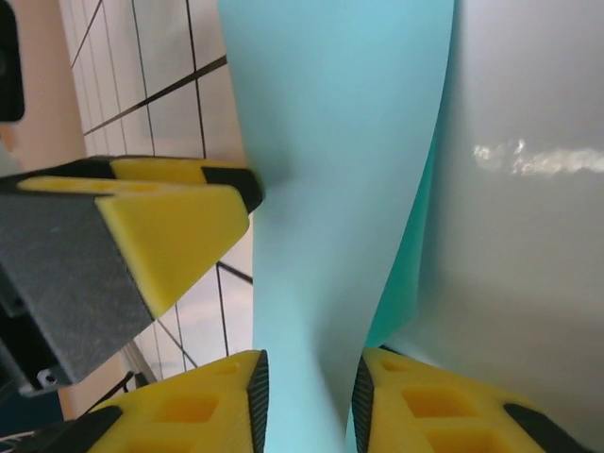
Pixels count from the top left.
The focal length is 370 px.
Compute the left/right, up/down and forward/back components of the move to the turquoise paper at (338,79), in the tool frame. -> 0.8 cm to the right; 6.3 cm up; 4.7 cm forward.
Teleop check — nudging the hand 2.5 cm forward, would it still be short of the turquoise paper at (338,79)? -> Yes.
